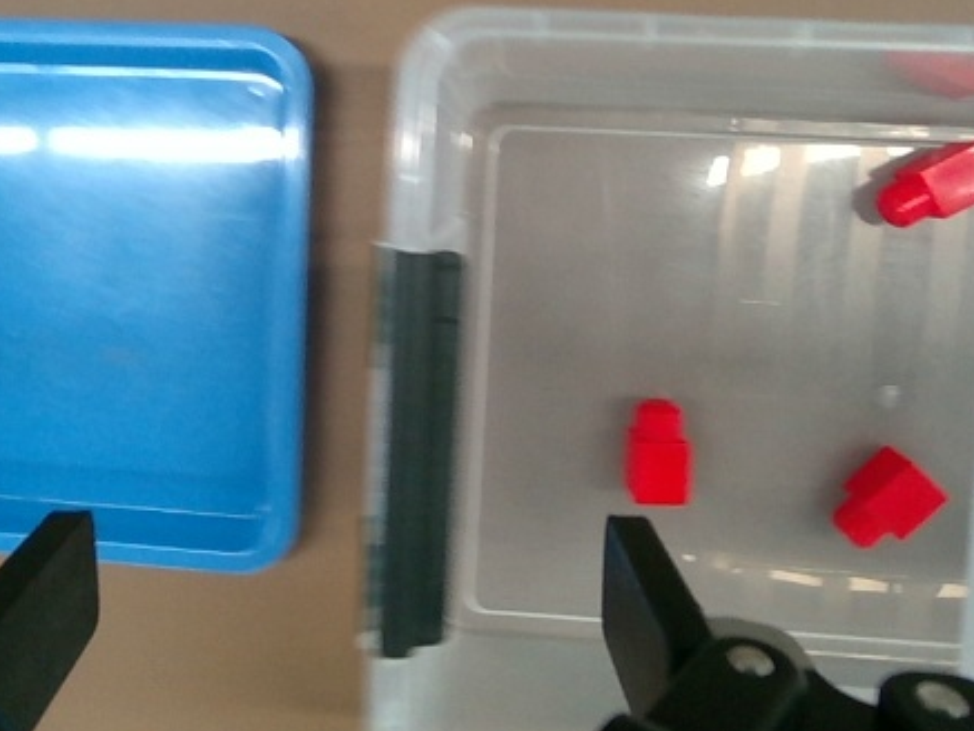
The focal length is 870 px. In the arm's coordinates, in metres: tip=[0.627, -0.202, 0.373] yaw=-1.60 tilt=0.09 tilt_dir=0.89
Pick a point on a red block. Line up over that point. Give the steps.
Red block: pixel (658, 451)
Where the gripper would land: (414, 368)
Error right in the image: about 0.130 m
Error up in the image: about -0.074 m
Image right, in the arm's axes = (cos(yaw), sin(yaw)) = (cos(-1.60), sin(-1.60)) = (-0.029, -1.000)
Image up, in the arm's axes = (-sin(yaw), cos(yaw)) = (1.000, -0.029)
Move = error right * image right + error up * image up = 0.130 * (-0.029, -1.000) + (-0.074) * (1.000, -0.029) = (-0.078, -0.128) m
Goal = tip + move = (0.627, -0.202) + (-0.078, -0.128) = (0.549, -0.330) m
Length of the move = sqrt((-0.078)^2 + (-0.128)^2) = 0.150 m
Lined up before moving (within 0.02 m)? 0.150 >= 0.02, so no
